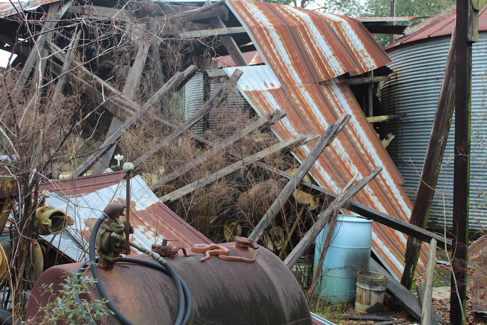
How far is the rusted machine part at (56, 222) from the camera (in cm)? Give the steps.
Opposite edges: (34, 221), (74, 221)
Physical size ~ 37.1 cm
Size in the image = 74 - 34 = 40 px
Focal length ~ 390 px
Depth = focal length * physical size / size in the image = 390 * 37.1 / 40 = 361.7 cm
